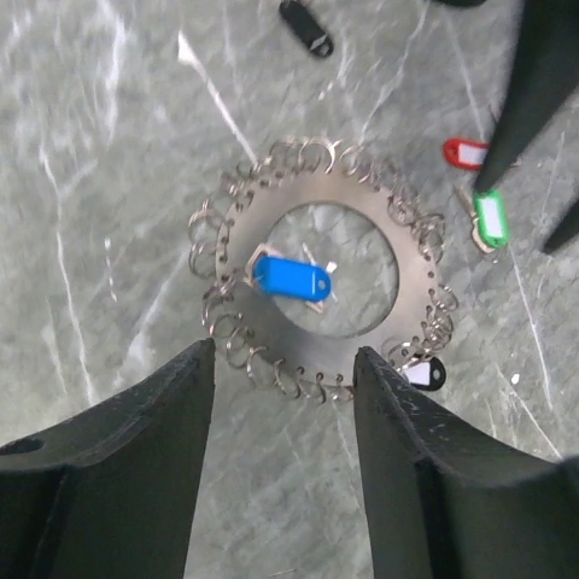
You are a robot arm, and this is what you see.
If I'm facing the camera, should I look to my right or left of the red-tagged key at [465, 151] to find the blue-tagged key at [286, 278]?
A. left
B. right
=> B.
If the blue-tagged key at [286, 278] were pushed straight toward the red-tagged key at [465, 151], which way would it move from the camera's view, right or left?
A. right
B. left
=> A.
